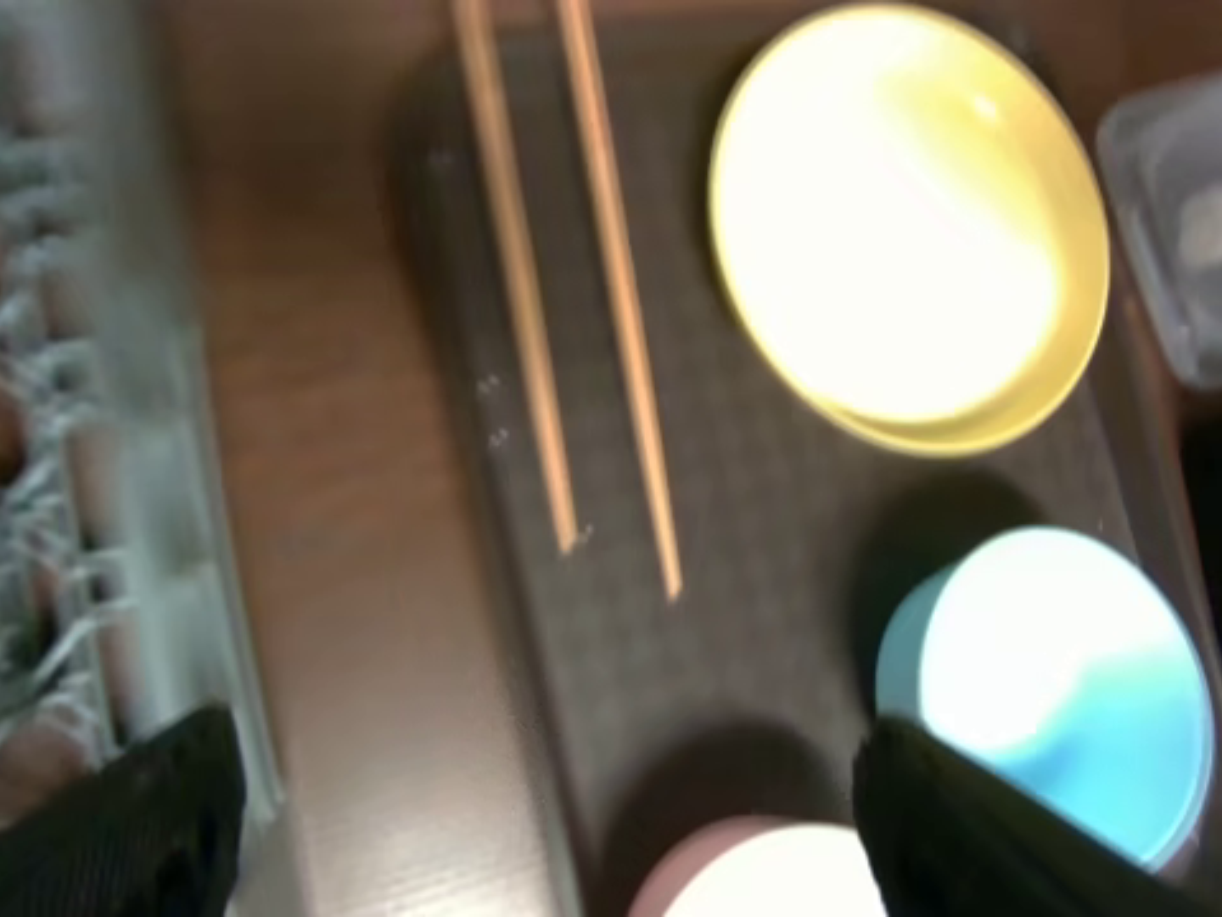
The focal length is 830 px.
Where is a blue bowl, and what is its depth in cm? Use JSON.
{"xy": [1037, 661], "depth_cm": 33.9}
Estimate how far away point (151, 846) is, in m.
0.075
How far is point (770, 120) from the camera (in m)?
0.328
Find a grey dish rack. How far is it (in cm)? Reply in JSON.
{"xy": [64, 625], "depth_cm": 25.1}
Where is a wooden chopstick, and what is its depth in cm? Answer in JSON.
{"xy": [594, 126], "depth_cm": 32.0}
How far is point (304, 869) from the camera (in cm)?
27.1
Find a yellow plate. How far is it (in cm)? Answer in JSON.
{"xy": [907, 202], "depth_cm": 34.9}
